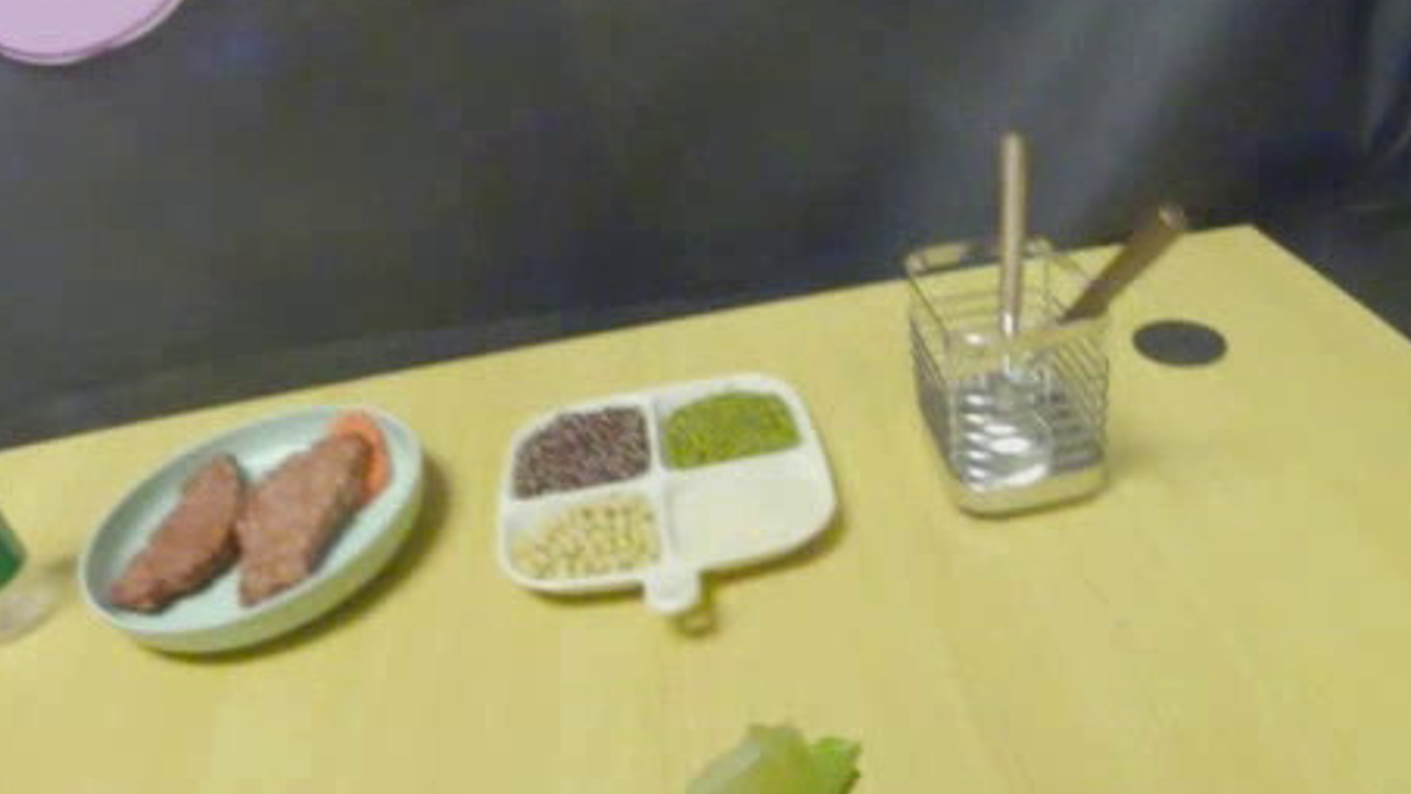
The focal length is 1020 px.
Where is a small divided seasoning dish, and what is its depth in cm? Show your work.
Position in the image: (668, 487)
Opposite edges: (498, 527), (830, 474)
Apparent size = sqrt((830 - 498)**2 + (527 - 474)**2) = 336 px
Real size ~ 16.9 cm
Distance = focal length * real size / apparent size = 1020 * 16.9 / 336 = 51.3 cm
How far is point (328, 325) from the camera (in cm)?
81.3
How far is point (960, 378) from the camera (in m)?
0.465
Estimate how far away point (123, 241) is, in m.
0.761
